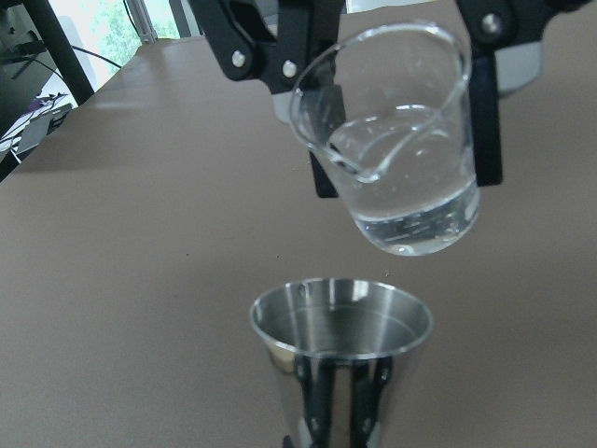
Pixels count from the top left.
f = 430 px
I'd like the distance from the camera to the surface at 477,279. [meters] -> Estimated at 0.355 meters.
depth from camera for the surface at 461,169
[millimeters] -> 128 millimeters from the camera.
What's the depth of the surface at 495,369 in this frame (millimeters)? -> Estimated at 294 millimeters.
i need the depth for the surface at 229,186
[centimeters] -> It's about 52.4 centimeters away.
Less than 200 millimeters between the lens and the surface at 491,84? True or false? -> True.
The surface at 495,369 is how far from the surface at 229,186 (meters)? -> approx 0.348 meters
